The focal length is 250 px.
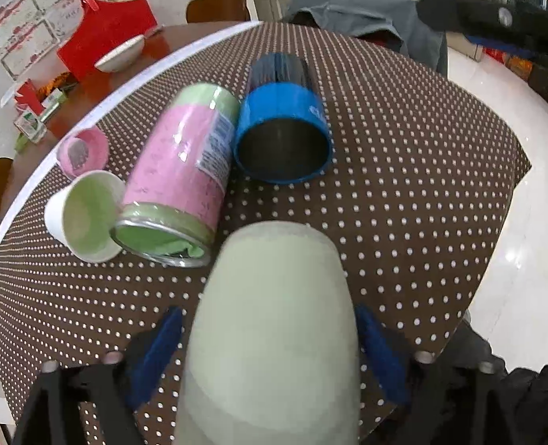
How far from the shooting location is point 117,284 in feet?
0.56

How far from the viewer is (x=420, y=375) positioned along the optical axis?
0.190ft

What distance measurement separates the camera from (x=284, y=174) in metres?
0.18

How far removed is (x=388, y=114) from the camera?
0.22 m

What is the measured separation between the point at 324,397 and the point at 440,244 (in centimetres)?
14.0

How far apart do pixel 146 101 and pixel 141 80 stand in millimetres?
131

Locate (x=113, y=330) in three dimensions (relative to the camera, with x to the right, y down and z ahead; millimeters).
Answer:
(-129, 84, 151)

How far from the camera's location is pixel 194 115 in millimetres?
152

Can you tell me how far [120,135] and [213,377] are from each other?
0.34 meters

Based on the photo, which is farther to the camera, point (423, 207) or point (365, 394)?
point (423, 207)

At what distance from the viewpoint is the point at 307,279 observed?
3.55 inches

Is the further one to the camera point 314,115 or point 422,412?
point 314,115

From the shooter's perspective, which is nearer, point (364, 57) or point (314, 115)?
point (314, 115)

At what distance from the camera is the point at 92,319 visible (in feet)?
0.52

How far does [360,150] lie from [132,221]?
18.4cm

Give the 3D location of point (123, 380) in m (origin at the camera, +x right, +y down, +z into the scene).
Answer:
(-0.049, 0.050, 0.056)

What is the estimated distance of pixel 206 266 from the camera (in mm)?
167

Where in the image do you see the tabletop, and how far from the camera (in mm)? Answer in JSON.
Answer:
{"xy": [404, 198], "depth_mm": 169}

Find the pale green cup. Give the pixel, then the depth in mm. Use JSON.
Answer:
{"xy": [270, 357], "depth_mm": 68}
